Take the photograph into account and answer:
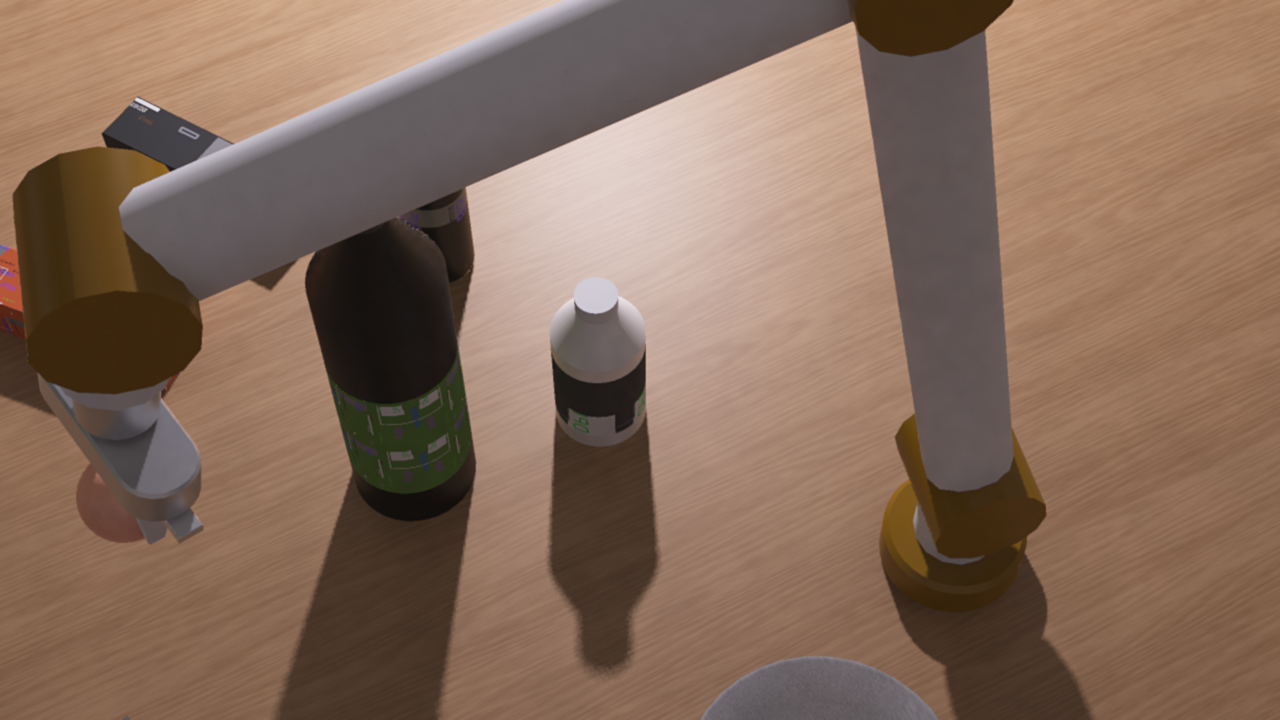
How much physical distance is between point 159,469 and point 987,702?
604 millimetres

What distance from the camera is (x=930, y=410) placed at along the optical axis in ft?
3.680

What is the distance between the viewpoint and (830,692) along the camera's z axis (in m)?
1.256

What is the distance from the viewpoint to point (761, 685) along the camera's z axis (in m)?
1.253

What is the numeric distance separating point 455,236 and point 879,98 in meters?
0.592

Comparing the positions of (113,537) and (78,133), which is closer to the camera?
(113,537)

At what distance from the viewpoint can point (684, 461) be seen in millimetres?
1370

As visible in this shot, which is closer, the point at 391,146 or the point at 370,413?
the point at 391,146

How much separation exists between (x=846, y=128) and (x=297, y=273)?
456mm

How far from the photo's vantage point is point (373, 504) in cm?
134.2

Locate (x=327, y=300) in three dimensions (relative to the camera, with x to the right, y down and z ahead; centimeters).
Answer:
(-18.9, -3.6, 115.0)

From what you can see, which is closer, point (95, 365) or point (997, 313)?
point (95, 365)

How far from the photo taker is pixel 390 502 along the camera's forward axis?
1.325m

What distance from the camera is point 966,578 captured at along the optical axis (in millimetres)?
1277

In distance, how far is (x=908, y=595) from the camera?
1.303 metres

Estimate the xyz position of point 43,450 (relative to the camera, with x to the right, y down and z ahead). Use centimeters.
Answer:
(-43.3, 6.6, 137.9)

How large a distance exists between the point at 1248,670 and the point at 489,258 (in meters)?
0.631
